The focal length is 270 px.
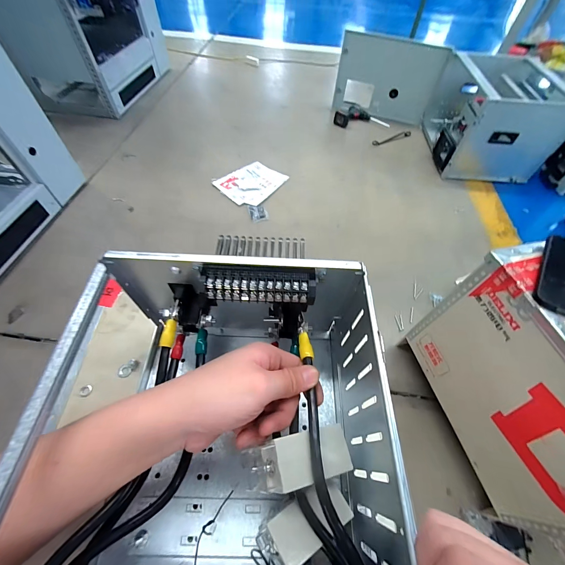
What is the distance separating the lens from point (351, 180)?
138.6 cm

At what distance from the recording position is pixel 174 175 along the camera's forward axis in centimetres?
132.5

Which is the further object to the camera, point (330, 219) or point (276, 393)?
point (330, 219)

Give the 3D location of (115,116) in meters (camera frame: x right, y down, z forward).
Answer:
(-0.957, -0.952, 1.564)

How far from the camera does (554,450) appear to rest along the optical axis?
45.3 centimetres

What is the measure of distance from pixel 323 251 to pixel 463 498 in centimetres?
77.8

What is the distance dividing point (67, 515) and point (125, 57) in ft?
7.13

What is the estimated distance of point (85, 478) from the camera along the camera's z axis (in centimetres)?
19.2

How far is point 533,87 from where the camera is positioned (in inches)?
56.52

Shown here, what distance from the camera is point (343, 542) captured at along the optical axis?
0.19m

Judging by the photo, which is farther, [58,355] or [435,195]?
[435,195]

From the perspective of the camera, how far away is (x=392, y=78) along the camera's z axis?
160.7 centimetres

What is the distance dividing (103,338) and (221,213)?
2.990 ft

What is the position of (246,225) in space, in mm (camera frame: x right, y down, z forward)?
(-156, -242, 1165)

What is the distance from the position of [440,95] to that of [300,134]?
81.6 centimetres

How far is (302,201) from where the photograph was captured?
1.23 meters

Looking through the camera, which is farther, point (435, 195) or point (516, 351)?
point (435, 195)

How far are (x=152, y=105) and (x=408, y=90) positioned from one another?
1604 millimetres

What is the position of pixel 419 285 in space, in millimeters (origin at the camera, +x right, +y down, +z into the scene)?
(499, 12, 996)

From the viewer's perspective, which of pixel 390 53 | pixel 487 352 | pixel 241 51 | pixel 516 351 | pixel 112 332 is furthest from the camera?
pixel 241 51

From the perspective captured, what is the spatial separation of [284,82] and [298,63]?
277 mm

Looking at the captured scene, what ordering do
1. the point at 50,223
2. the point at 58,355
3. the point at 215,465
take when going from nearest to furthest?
the point at 58,355 → the point at 215,465 → the point at 50,223

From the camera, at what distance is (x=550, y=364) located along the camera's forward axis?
432 mm
